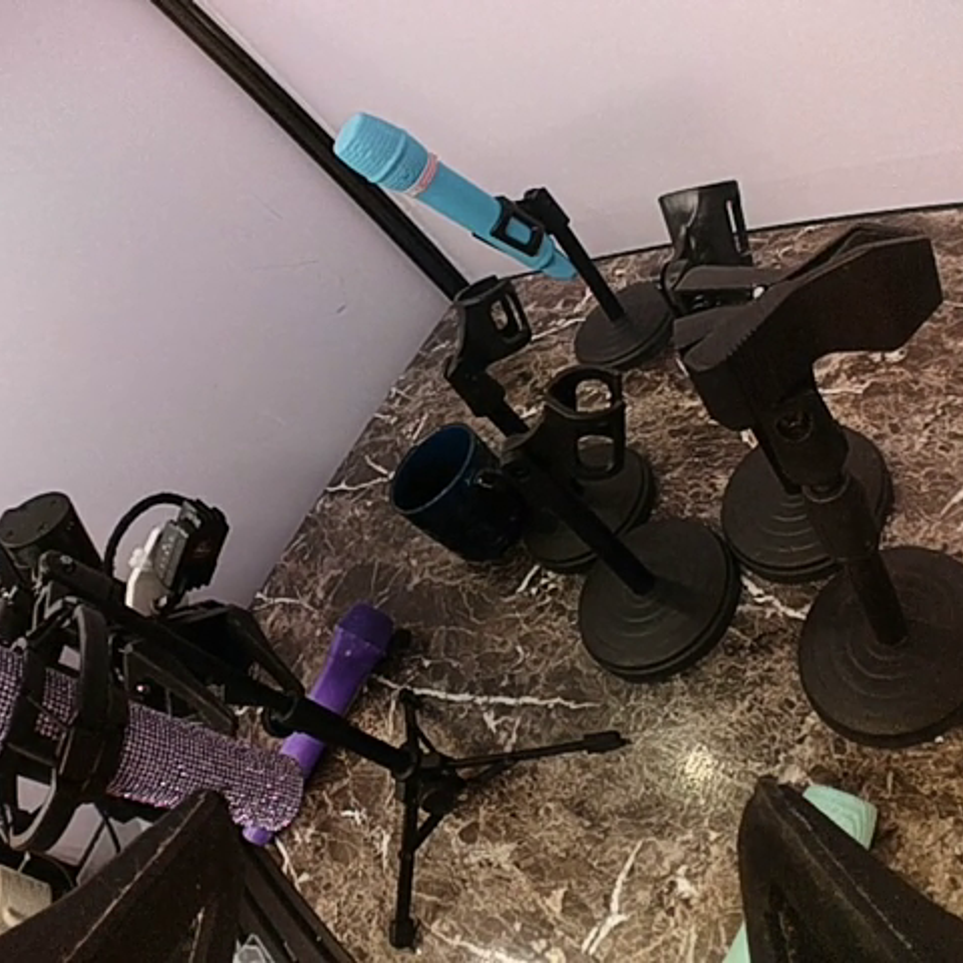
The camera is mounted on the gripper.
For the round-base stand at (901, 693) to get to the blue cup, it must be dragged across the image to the left.
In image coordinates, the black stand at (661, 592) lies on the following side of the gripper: right.
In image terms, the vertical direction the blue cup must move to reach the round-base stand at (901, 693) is down.
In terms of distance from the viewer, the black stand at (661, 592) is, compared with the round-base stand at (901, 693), farther.
